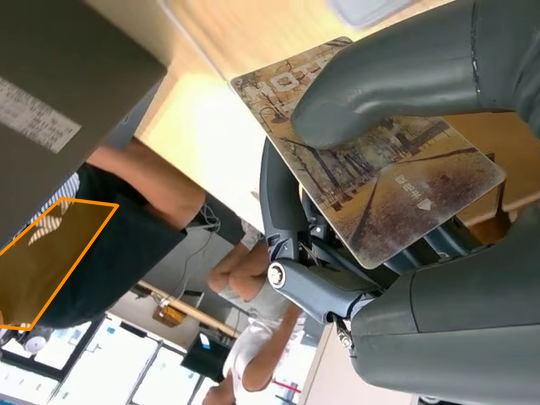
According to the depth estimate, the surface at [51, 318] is 68 cm from the camera.
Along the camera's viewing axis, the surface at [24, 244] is 68 cm out.
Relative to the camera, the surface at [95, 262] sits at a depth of 68 cm.
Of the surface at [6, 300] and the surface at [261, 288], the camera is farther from the surface at [261, 288].
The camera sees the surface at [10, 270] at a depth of 68 cm.
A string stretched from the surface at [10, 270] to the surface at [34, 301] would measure 7 cm.
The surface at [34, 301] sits 67 cm from the camera.
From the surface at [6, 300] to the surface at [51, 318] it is 8 cm.
